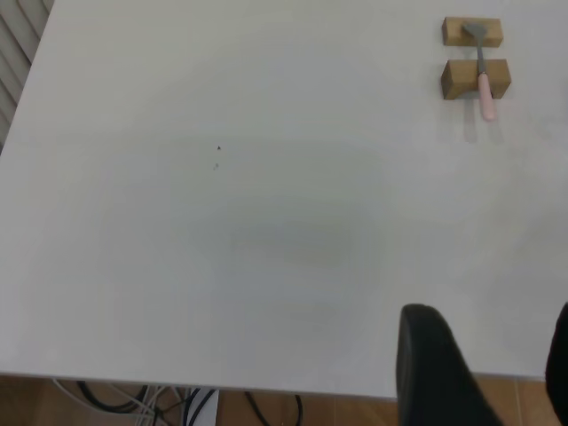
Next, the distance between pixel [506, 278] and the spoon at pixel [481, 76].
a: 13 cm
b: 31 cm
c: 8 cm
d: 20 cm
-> d: 20 cm
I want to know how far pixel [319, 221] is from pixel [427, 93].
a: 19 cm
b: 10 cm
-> a: 19 cm
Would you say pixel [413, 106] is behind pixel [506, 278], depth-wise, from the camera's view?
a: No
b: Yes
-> b: Yes
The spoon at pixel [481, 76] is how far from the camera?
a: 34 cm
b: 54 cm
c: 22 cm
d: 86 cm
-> b: 54 cm
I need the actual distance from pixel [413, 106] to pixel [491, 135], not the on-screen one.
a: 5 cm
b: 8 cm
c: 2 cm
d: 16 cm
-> b: 8 cm
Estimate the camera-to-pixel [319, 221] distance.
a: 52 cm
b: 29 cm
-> a: 52 cm
